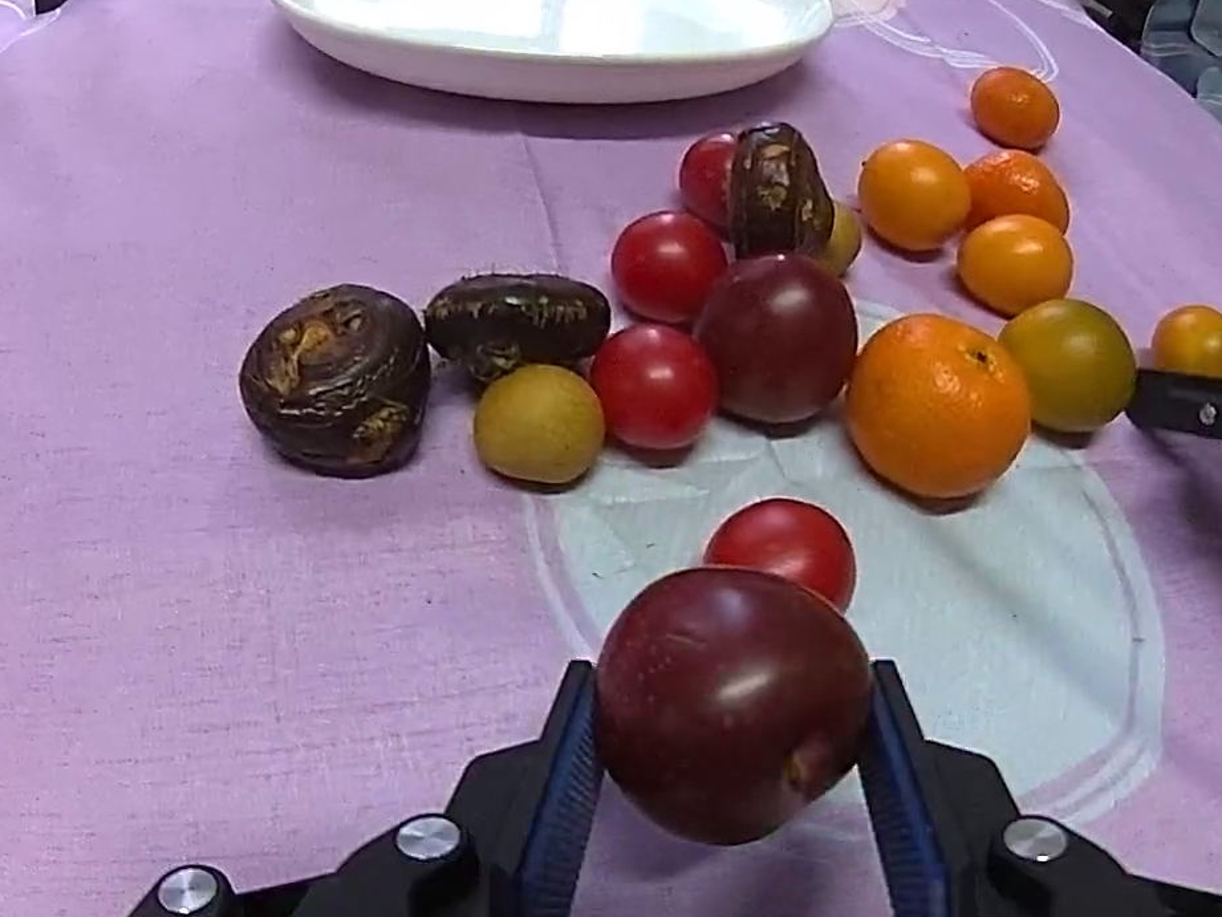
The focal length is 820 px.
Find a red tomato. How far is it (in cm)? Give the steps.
Location: (784, 544)
Opposite edges: (721, 521), (856, 567)
Size in pixels = sqrt((856 - 721)**2 + (567 - 521)**2) = 143 px
Real size ~ 2.7 cm
Depth = focal length * real size / size in pixels = 820 * 2.7 / 143 = 15.5 cm
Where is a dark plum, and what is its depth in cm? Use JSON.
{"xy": [731, 707], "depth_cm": 9.9}
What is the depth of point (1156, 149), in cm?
40.2
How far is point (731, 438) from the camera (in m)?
0.195
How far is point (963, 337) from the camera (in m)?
0.183
